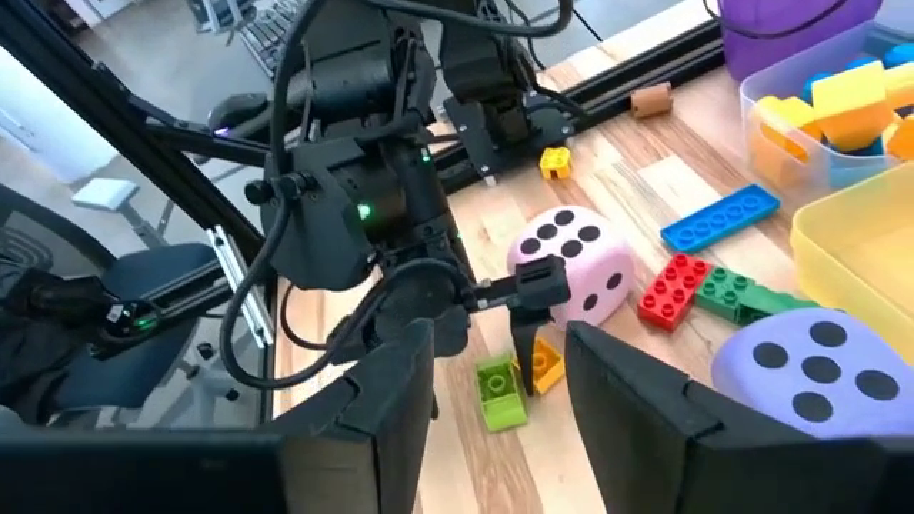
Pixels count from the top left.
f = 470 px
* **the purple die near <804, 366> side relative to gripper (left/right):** right
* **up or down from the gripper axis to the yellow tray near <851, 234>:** down
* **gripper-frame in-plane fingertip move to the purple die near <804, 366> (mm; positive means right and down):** [180, 89]
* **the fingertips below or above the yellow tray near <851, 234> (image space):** below
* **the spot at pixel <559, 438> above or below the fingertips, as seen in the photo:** below
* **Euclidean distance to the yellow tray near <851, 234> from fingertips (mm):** 383
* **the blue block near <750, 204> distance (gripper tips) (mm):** 399
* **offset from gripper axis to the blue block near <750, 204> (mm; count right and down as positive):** [249, 44]
